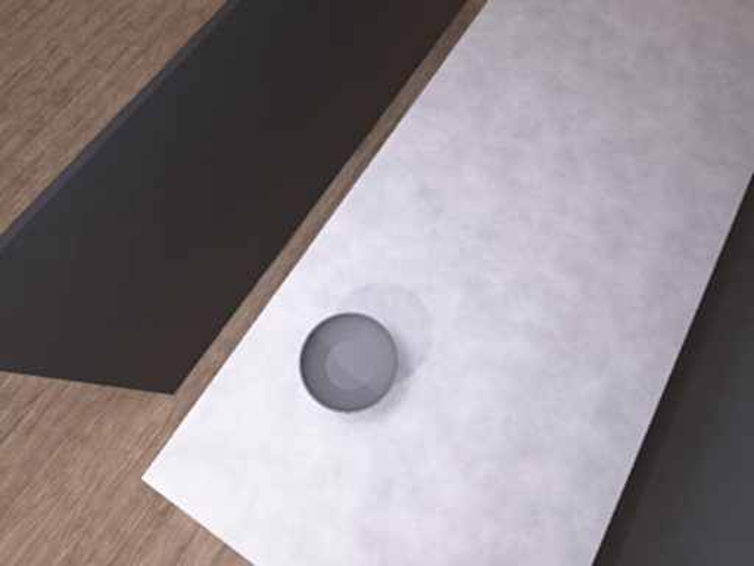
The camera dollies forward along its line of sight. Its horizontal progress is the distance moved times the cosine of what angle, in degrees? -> 72°
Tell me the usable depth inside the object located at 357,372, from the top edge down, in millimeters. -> 42 millimetres
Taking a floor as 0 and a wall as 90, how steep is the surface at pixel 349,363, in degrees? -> 0°
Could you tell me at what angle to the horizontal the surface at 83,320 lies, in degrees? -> 90°
